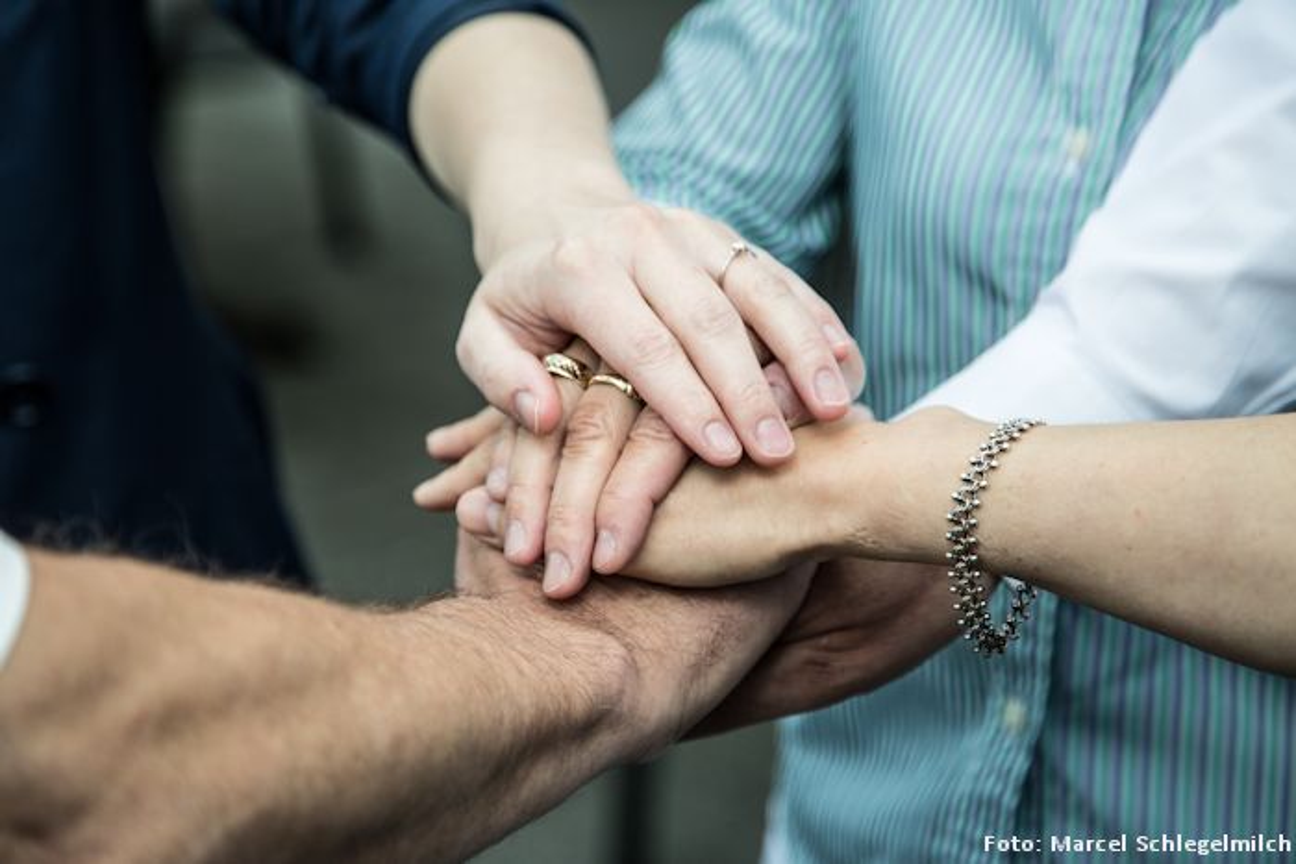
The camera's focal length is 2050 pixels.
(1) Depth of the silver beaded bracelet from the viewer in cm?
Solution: That's 71.3 centimeters.
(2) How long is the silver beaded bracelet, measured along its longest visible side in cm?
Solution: I'd put the silver beaded bracelet at 8.0 centimeters.
